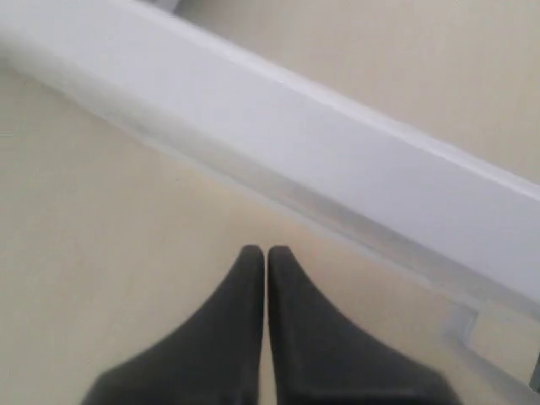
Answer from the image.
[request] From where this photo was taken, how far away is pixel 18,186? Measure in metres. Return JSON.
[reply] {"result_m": 0.387}
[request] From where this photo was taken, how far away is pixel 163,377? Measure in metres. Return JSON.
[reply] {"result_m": 0.054}
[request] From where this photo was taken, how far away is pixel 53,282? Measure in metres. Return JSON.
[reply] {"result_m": 0.366}
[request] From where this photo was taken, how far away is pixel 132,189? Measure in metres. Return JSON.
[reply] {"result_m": 0.368}
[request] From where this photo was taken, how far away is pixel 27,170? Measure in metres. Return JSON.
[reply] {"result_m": 0.388}
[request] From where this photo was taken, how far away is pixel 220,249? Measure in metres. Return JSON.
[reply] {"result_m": 0.347}
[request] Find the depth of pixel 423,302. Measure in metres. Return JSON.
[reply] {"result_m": 0.329}
